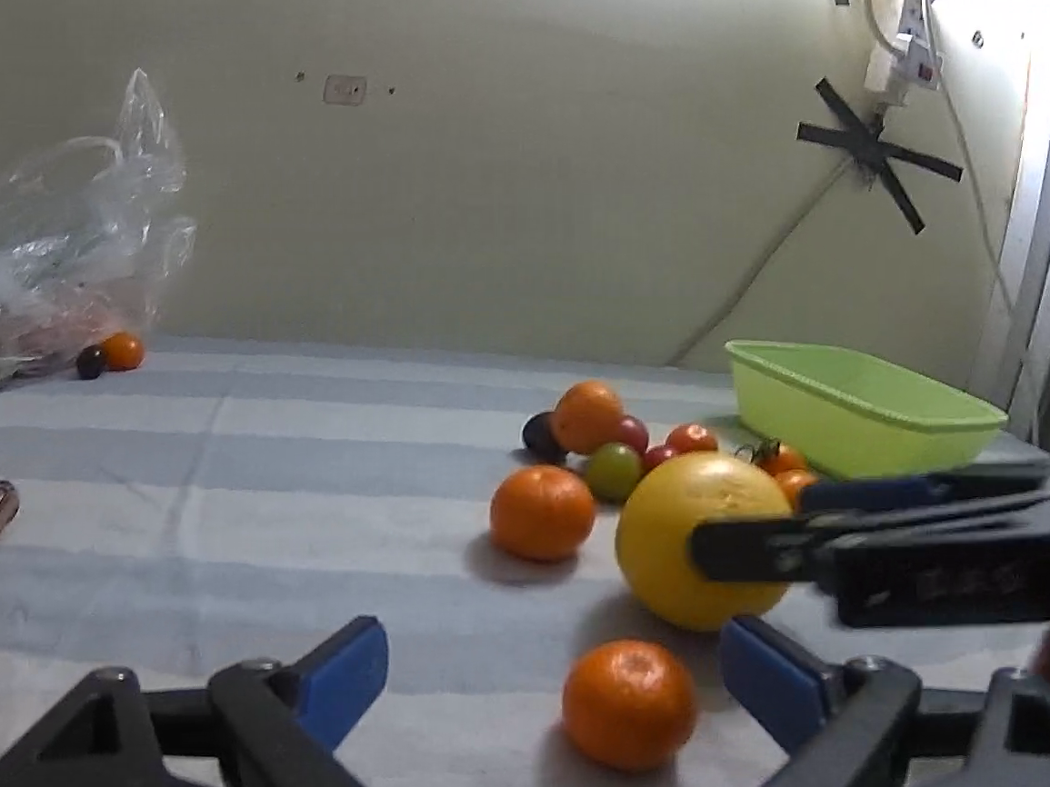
Input: Which direction would be a mistaken instruction for sliding from the taped power strip over to the small orange at x=627, y=705 in this image, right or left?
Output: Right.
Input: To crop the taped power strip out of the photo while keeping the fruit at x=677, y=533, which edge should you trim from: bottom or top?
Output: Top.
Input: Cutting a strip off one side of this photo to lose the taped power strip but keep the small orange at x=627, y=705, which side should I cut, left or right?
Output: Right.
Input: If the gripper always grabs whichever remaining object is closest to the camera, would it grab the taped power strip later than the small orange at x=627, y=705?
Output: Yes.
